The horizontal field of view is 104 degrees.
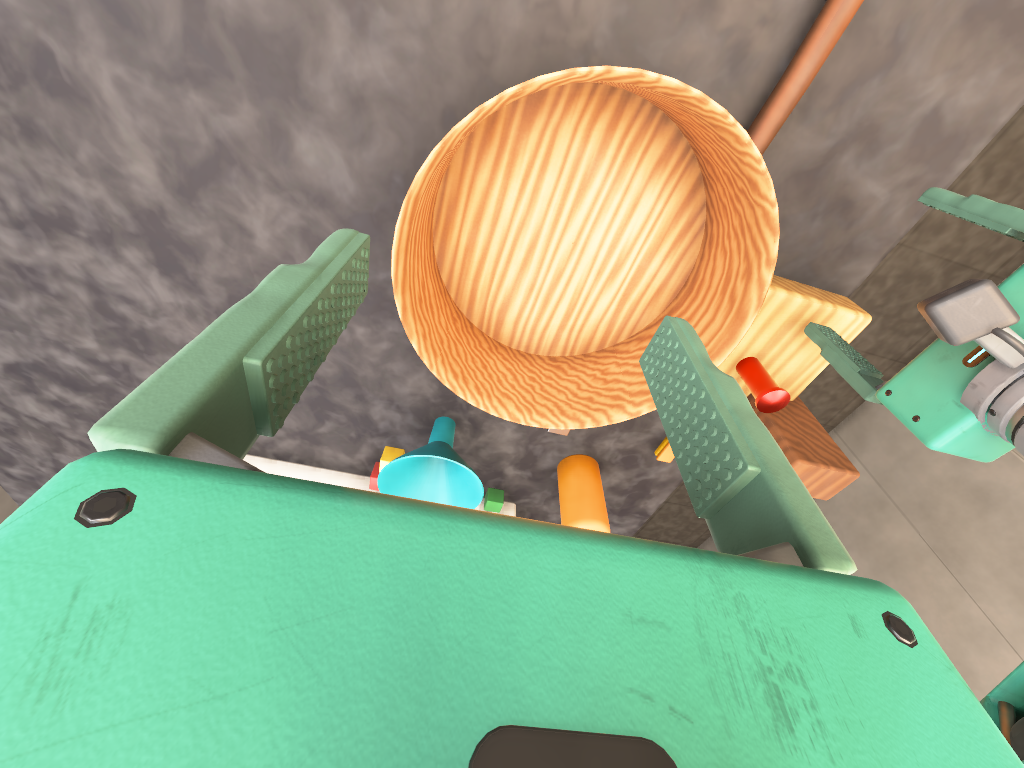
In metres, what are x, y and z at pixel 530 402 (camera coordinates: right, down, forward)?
(0.018, 0.018, 0.388)

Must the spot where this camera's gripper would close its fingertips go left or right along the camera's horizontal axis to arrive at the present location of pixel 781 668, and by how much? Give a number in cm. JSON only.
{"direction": "right", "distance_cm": 2.8}

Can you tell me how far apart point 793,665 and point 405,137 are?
0.380 m

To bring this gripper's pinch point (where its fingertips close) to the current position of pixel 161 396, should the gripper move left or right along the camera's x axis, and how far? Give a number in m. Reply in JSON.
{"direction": "left", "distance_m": 0.058}

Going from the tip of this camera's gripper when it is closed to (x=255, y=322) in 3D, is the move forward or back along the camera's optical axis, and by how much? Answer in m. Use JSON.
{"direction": "back", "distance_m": 0.062}

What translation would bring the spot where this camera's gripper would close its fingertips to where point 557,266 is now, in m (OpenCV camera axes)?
(0.042, -0.084, 0.240)

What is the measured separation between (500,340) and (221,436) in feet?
1.211

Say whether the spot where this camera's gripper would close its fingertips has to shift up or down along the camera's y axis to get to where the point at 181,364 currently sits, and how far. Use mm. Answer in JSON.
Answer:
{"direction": "down", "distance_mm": 25}

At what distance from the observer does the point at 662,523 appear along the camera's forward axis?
7.215 feet

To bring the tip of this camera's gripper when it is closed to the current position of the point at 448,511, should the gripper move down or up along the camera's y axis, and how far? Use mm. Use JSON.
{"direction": "down", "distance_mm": 44}

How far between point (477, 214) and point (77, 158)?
0.340 m

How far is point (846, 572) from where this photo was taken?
75mm

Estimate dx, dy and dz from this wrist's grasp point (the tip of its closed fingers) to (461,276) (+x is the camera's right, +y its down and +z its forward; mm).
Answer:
(-52, -77, 248)

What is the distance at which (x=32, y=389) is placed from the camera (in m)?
0.509

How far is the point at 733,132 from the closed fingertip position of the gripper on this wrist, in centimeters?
18.6

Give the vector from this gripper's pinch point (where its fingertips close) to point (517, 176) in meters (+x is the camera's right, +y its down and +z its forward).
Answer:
(0.002, -0.145, 0.191)

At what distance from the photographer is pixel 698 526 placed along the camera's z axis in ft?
7.250

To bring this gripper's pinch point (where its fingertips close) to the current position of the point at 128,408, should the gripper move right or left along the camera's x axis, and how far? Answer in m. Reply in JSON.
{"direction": "left", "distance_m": 0.060}

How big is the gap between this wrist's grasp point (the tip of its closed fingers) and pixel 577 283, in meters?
0.268

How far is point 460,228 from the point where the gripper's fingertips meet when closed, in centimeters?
25.1
